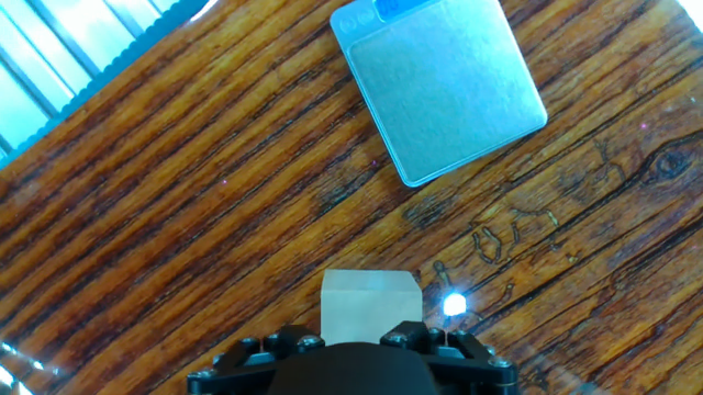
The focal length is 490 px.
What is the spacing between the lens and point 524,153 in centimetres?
34.4

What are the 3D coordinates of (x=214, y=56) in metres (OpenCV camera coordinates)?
(-0.095, -0.099, 0.333)

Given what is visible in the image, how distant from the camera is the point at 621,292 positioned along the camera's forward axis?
35.3 centimetres

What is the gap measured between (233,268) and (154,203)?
69 mm

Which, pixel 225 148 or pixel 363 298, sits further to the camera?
pixel 225 148

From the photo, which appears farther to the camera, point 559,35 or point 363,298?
point 559,35

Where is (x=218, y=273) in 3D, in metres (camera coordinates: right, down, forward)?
(-0.095, 0.048, 0.343)

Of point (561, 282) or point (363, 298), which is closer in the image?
point (363, 298)

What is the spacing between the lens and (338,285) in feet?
0.976

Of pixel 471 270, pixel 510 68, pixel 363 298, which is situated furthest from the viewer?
pixel 471 270

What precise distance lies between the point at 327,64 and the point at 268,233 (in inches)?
4.81

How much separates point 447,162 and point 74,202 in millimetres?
253

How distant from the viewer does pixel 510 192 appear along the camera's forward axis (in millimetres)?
345

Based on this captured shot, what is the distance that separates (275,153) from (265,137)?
0.012m

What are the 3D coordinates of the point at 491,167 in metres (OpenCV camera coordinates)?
(0.094, -0.026, 0.344)

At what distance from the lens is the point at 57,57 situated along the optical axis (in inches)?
13.08

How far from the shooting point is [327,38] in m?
0.334

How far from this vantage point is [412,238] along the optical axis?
346 millimetres

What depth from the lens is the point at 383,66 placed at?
325 mm

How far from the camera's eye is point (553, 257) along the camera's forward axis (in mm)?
349

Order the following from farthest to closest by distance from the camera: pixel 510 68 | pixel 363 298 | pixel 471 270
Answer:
pixel 471 270
pixel 510 68
pixel 363 298

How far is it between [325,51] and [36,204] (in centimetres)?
22.1

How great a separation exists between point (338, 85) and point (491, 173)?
122mm
